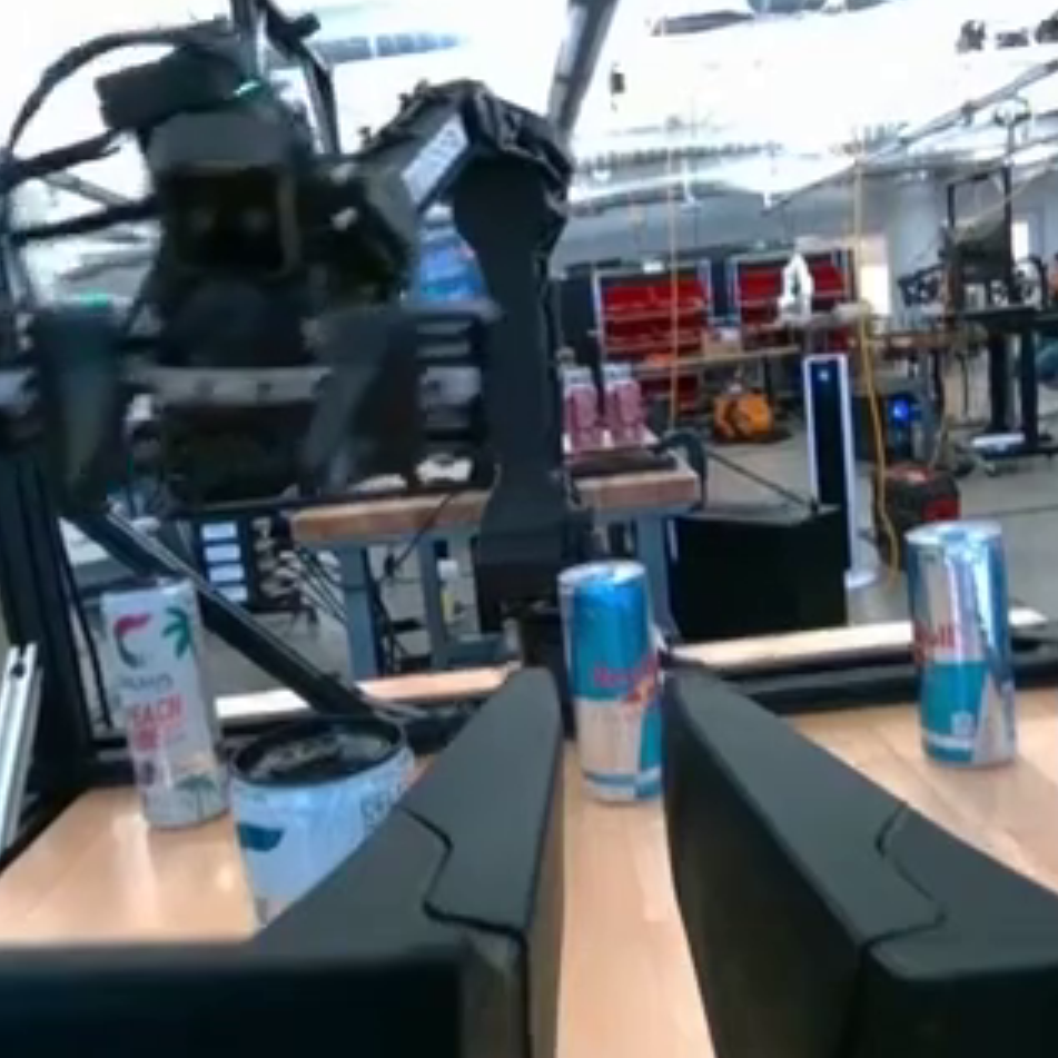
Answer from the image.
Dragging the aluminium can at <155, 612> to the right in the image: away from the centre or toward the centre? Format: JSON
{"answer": "toward the centre"}

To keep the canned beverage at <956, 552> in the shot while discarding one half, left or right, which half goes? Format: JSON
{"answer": "left"}

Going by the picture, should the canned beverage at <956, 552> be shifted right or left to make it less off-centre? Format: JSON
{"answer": "left"}

